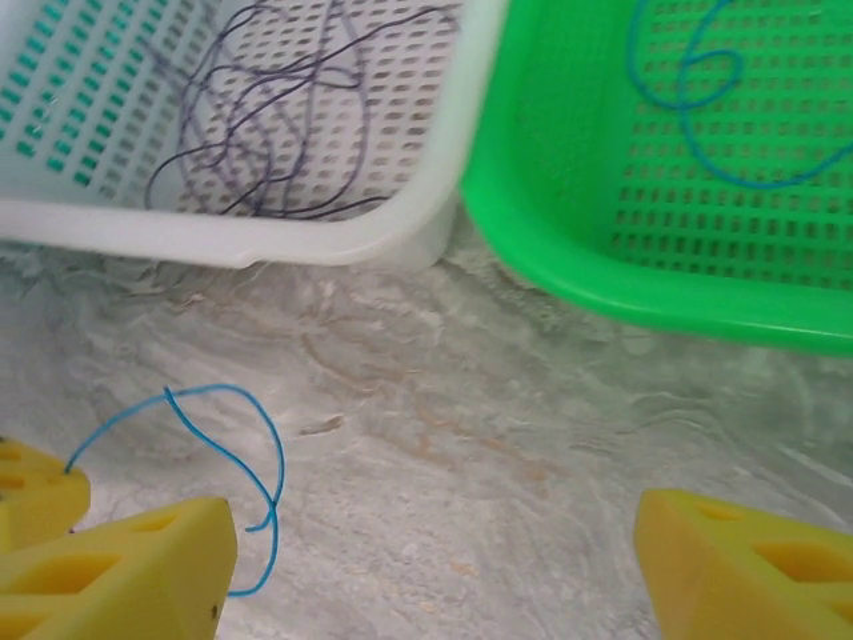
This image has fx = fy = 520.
Which direction and how far sideways to align the fingertips with the green basket near [588, 192]? Reply in plain English. Roughly 7.1 centimetres to the right for the green basket near [588, 192].
lateral delta fingertips to the white basket near [87, 112]
Tell me briefly. It's 18.9 centimetres to the left.
Report the distance the white basket near [87, 112] lies ahead of the fingertips along the gripper's heading. Tell me briefly. About 23.8 centimetres along the axis.
In the gripper frame, where vertically is the white basket near [87, 112] compared with the gripper's line of pointing? Tell me briefly. 5.4 centimetres up in the tool frame.
How far ahead, along the approach direction, is the green basket near [588, 192] from the gripper fingers? Tell me briefly. Still 16.4 centimetres.
